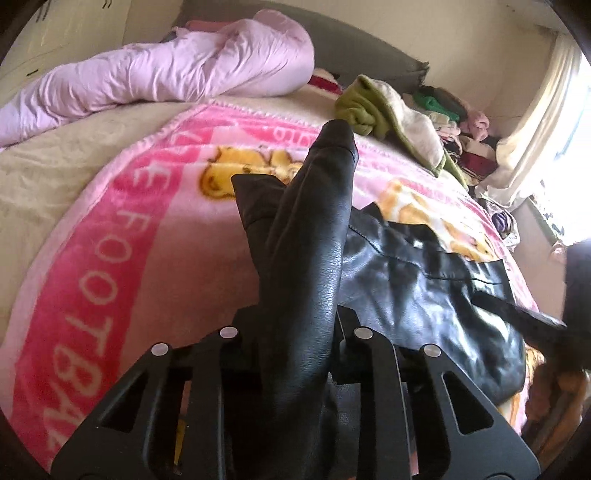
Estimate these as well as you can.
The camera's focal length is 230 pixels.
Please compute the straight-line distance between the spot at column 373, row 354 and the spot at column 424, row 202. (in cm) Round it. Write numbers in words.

forty-nine centimetres

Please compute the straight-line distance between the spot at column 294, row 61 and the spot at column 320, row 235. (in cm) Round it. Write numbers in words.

eighty-one centimetres

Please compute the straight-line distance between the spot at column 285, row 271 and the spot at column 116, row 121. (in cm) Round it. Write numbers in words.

fifty-five centimetres

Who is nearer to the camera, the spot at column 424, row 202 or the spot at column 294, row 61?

the spot at column 424, row 202

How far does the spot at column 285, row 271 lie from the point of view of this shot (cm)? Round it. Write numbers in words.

nine centimetres

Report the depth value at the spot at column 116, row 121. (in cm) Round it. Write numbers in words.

thirty-five centimetres

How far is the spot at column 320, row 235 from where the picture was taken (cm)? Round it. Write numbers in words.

nine centimetres

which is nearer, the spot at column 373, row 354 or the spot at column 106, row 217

the spot at column 373, row 354

